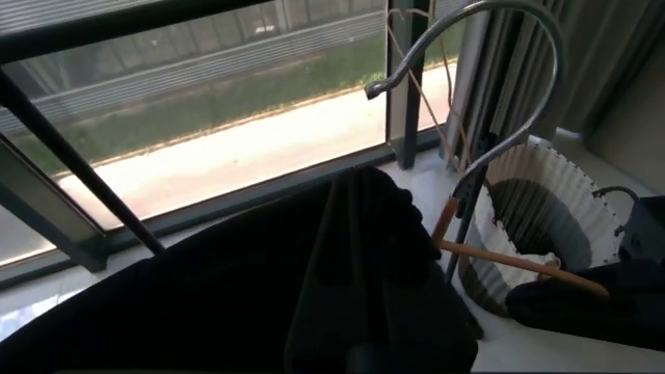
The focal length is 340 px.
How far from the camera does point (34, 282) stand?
1.47 meters

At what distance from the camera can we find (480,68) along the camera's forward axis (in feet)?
4.24

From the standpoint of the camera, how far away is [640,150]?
1.51 meters

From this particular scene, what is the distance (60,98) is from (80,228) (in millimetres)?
567

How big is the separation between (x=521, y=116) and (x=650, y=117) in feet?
1.80

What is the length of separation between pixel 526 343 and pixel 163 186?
5.011 feet

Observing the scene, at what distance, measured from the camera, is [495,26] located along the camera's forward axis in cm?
118.6

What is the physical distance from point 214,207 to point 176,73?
2.121 feet

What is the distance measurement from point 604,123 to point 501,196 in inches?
33.81

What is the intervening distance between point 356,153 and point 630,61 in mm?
1260

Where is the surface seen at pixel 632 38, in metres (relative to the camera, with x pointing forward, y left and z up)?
(1.399, -1.269, 0.626)

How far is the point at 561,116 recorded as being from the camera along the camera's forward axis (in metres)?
1.62

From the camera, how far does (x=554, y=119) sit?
1574 mm

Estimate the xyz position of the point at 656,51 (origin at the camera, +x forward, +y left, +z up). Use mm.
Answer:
(1374, -1341, 563)

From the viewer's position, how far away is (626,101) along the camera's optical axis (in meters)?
1.51

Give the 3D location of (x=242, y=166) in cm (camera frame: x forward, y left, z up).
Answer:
(155.8, 39.1, 10.2)

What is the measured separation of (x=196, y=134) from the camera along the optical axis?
4.442ft

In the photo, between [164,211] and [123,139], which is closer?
[123,139]

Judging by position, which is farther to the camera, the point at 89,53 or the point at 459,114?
the point at 459,114

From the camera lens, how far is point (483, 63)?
1277mm
